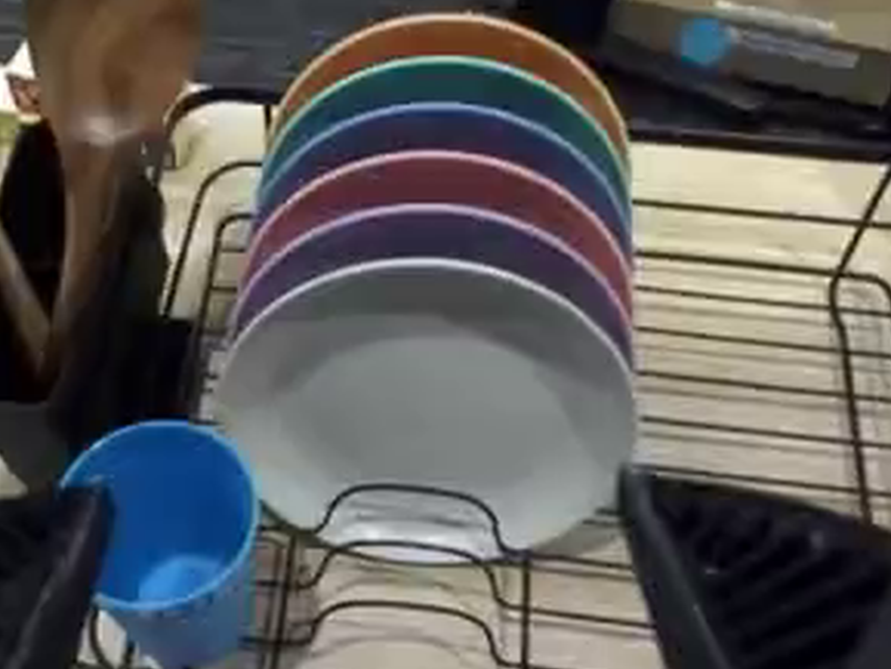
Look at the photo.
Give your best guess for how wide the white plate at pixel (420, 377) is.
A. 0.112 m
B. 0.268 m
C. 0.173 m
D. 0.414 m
C
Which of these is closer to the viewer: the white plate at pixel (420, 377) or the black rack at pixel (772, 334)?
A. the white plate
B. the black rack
A
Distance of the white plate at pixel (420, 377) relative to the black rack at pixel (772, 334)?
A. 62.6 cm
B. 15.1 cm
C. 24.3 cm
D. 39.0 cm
C
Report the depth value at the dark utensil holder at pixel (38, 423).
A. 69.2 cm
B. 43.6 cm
B
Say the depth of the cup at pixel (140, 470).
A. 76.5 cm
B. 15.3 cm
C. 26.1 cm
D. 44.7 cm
D
